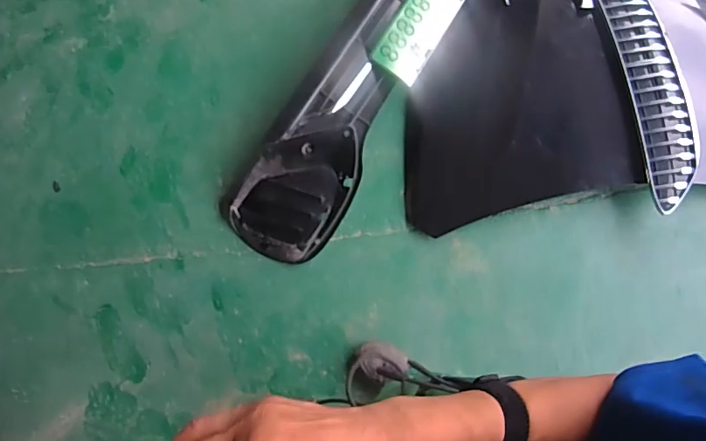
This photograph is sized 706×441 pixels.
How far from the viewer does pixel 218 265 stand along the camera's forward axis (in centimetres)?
148.6

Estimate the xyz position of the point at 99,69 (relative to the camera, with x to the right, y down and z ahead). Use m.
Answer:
(-0.838, -0.482, 1.581)

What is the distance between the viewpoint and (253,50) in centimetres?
156.8

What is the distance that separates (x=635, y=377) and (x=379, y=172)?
3.880 feet

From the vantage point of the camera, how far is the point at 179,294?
4.840 ft

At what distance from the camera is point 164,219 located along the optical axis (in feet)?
4.971

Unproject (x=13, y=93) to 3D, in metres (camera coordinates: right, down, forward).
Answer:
(-1.200, -0.415, 1.585)

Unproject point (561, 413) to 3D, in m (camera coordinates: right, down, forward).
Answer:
(0.147, 0.140, 0.343)

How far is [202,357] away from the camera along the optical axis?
4.683ft

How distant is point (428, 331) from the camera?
1.433 m

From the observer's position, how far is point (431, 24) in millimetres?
1408

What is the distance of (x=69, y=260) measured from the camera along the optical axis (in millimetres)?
1487

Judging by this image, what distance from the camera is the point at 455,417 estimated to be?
321 mm
